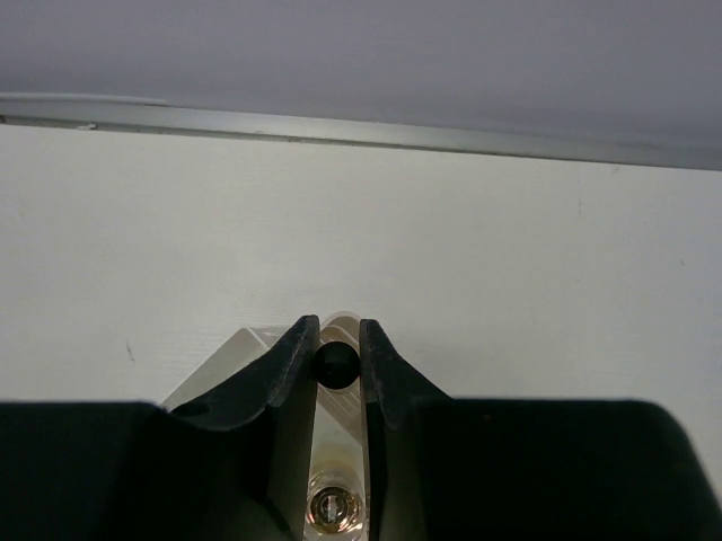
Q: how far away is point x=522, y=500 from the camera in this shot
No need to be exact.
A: 3 centimetres.
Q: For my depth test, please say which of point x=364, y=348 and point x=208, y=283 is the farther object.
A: Point x=208, y=283.
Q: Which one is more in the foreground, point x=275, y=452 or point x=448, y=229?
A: Point x=275, y=452.
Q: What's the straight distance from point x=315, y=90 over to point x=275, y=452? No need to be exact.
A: 38 centimetres.
